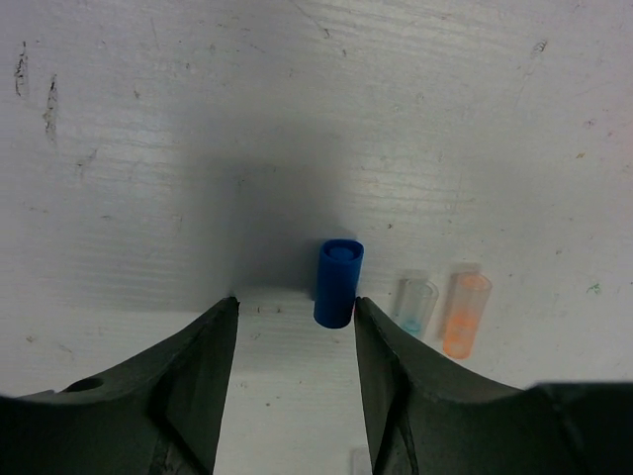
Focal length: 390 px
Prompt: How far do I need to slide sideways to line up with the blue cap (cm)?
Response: 1.5 cm right.

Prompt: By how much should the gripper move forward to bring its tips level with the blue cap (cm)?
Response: 0.6 cm.

